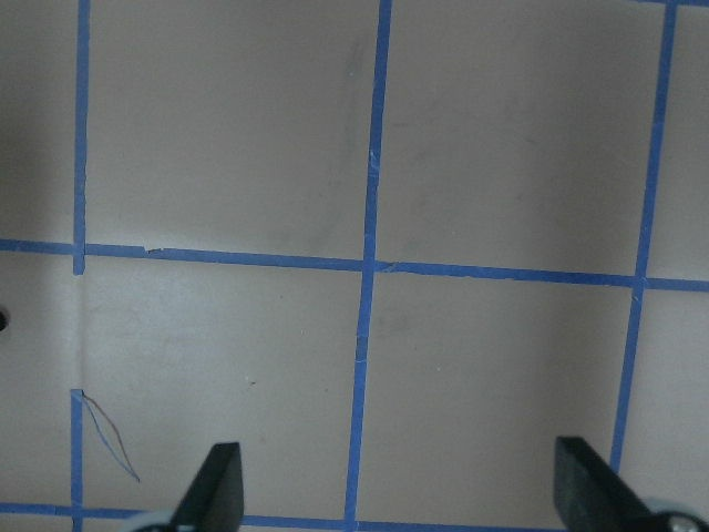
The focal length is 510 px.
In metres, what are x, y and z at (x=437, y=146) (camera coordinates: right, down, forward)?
(0.064, -0.098, 0.435)

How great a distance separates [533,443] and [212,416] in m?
0.293

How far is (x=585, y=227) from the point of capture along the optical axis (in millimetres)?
447

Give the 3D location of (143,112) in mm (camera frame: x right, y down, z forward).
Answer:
(-180, -124, 423)

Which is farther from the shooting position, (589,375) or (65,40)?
(589,375)

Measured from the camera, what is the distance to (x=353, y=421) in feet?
1.514

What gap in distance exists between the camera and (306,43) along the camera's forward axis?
1.382 ft

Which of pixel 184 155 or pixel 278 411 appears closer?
pixel 184 155

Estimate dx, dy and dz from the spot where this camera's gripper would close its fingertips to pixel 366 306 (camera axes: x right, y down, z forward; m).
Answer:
(-0.007, -0.021, 0.290)

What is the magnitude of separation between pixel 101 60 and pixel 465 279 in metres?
0.355

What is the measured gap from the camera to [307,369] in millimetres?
454

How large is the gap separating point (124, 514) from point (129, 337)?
0.167m

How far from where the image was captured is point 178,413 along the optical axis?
45.5 centimetres

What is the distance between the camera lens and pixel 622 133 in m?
0.438

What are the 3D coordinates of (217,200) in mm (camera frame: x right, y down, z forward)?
(-122, -53, 434)

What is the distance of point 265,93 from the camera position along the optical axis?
42.5cm

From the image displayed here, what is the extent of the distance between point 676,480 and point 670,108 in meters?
0.341

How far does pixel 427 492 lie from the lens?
47.2cm

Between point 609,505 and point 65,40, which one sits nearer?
point 609,505

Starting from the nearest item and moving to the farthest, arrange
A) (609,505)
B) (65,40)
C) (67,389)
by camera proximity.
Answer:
(609,505) → (65,40) → (67,389)

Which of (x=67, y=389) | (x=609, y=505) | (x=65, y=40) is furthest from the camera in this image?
(x=67, y=389)

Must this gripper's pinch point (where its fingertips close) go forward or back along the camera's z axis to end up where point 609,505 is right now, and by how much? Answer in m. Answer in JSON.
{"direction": "back", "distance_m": 0.046}

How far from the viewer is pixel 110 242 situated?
43.5 centimetres

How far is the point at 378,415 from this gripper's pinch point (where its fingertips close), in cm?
31.2

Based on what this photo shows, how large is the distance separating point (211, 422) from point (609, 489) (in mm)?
401

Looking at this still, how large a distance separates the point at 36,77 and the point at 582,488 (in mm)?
479

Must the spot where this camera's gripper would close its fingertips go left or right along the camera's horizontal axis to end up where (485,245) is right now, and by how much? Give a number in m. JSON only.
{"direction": "right", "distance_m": 0.098}
